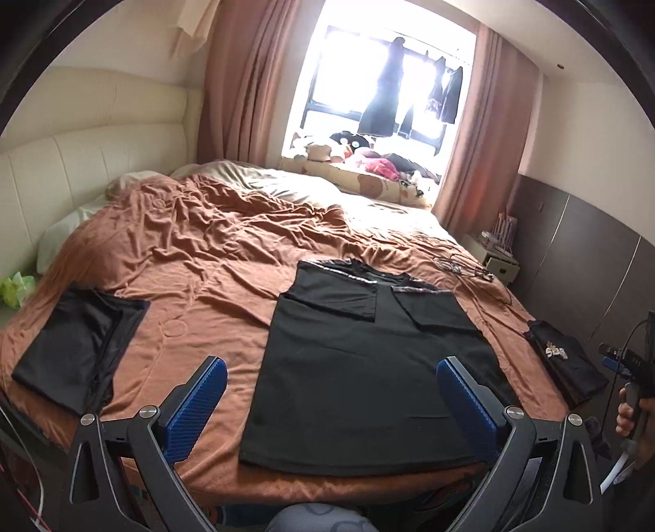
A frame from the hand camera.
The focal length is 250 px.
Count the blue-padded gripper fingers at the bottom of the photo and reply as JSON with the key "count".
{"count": 2}
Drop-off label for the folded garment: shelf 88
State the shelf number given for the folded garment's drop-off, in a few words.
shelf 88
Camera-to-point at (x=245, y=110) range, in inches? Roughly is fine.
Its depth is about 47 inches.
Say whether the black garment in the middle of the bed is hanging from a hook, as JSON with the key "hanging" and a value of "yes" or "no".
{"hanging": "no"}
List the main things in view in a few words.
bed, black clothes, curtains, window, headboard, gripper fingers, hand
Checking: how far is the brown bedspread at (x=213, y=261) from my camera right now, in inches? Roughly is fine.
26 inches from the camera.
